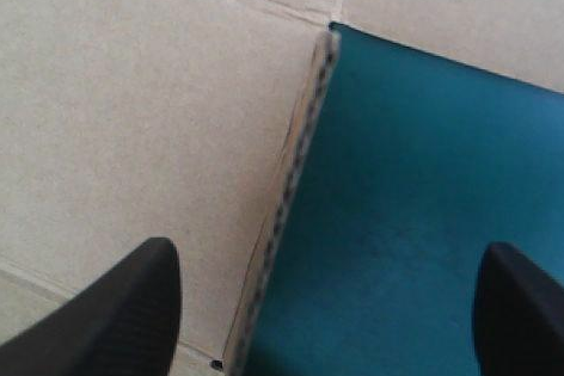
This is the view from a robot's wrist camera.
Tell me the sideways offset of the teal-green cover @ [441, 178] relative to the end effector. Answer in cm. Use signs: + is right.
3.0
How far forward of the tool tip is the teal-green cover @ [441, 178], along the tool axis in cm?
3.5
